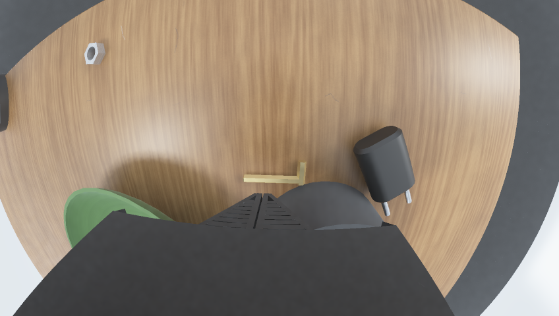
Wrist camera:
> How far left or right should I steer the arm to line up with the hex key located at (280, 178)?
right by 0.9 cm
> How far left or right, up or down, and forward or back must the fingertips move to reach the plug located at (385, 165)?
right by 7.1 cm, up by 1.6 cm, forward by 0.7 cm
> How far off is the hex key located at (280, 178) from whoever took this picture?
~13.2 cm
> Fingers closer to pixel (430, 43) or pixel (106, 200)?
pixel (106, 200)
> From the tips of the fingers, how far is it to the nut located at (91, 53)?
~16.9 cm
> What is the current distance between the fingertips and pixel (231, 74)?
~7.4 cm
